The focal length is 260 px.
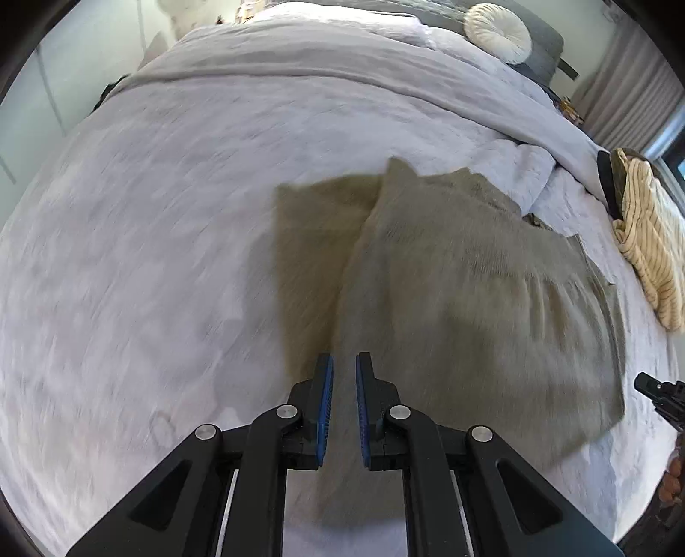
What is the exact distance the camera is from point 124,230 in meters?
0.192

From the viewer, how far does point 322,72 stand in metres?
0.357

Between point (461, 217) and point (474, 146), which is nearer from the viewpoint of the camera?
point (461, 217)

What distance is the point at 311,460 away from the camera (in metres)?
0.064

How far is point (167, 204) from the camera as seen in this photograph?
0.210m

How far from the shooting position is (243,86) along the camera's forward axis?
322 mm

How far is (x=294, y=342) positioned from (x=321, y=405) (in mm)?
80

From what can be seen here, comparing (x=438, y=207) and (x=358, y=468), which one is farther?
(x=438, y=207)

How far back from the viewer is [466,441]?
0.064 meters

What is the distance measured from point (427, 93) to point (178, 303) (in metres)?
0.524

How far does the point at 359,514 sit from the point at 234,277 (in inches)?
7.41

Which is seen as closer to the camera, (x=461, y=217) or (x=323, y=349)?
(x=323, y=349)

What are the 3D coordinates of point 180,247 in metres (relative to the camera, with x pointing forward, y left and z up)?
(0.193, 0.139, 0.037)

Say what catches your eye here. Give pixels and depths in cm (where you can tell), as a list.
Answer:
- fuzzy olive-tan garment (471, 300): 19.2 cm
- round white cushion (496, 31)
- cream striped knit (650, 248)
- pale lavender bedspread (150, 256): 18.6 cm

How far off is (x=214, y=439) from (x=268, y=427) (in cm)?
1.7

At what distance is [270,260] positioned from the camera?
0.634 feet

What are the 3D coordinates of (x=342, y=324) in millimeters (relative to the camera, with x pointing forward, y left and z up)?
(166, 1, -22)

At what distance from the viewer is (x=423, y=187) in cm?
22.0
